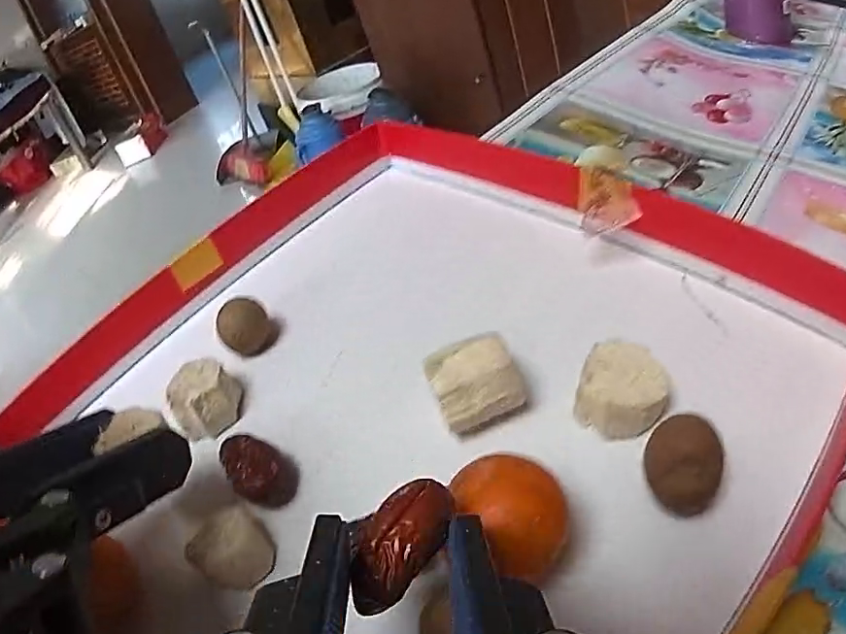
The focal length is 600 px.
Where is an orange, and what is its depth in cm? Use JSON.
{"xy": [517, 516], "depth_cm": 13.2}
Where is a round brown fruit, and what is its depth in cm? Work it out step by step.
Location: (246, 326)
Endpoints: (223, 305), (266, 348)
Size in pixels = sqrt((266 - 223)**2 + (348 - 305)**2) = 61 px
Physical size ~ 2.5 cm
Distance from the camera = focal length * physical size / size in pixels = 600 * 2.5 / 61 = 24.6 cm
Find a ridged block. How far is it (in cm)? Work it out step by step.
Location: (477, 386)
Endpoints: (458, 341), (495, 423)
Size in pixels = sqrt((495 - 458)**2 + (423 - 341)**2) = 90 px
Physical size ~ 2.7 cm
Distance from the camera = focal length * physical size / size in pixels = 600 * 2.7 / 90 = 18.0 cm
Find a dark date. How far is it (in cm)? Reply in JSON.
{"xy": [259, 471], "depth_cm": 18.1}
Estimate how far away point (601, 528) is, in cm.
15.5
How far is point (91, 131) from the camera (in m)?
3.437
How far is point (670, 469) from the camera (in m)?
0.142
